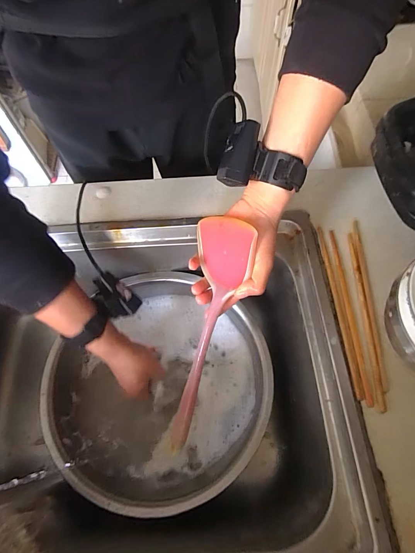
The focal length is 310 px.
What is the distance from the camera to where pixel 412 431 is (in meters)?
0.341

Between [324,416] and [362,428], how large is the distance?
0.040m

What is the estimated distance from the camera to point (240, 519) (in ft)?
1.415

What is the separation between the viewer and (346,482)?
326mm

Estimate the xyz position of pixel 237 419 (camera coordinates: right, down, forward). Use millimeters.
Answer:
(48, 228, 488)

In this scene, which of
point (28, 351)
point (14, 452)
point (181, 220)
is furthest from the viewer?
point (28, 351)

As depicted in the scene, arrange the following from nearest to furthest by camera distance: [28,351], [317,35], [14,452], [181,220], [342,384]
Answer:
[317,35] → [342,384] → [181,220] → [14,452] → [28,351]

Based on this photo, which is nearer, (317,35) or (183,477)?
(317,35)

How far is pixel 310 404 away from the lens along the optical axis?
0.394 m

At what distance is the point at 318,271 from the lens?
41.6cm

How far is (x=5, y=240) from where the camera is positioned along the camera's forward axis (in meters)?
0.288

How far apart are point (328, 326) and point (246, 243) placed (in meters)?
0.152

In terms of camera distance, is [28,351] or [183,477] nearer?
[183,477]

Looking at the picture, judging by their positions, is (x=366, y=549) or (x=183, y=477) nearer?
(x=366, y=549)

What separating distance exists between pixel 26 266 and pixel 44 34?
30.9 centimetres

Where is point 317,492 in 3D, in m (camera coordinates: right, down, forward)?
(0.127, 0.249, 0.352)

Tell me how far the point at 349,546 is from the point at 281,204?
360 mm

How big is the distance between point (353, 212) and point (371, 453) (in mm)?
321

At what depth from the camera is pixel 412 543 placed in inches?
11.55

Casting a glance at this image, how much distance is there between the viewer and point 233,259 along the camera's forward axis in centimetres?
36.5

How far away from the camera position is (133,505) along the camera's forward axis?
0.393 metres

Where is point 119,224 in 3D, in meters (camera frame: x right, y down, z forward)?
(-0.131, -0.078, 0.456)

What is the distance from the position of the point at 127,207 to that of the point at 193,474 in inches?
16.28
